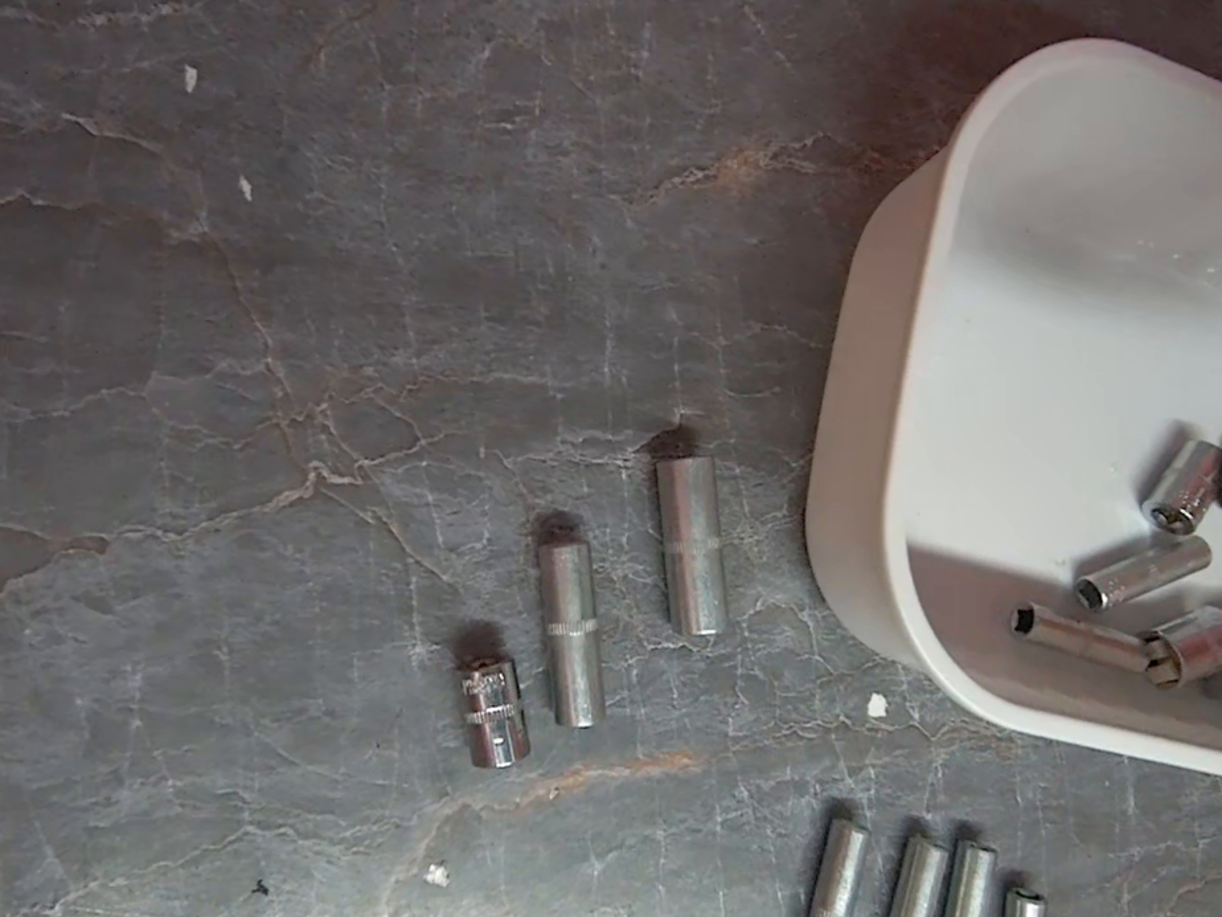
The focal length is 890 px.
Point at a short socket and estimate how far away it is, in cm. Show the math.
Position in the image: (489, 686)
Edges: (483, 660), (504, 767)
Size in pixels = √((504 - 483)² + (767 - 660)²) = 109 px
True size ≈ 2.8 cm
Distance = focal length × true size / size in pixels = 890 × 2.8 / 109 = 22.9 cm
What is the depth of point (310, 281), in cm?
24.2
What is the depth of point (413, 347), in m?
0.248
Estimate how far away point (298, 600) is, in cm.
24.1
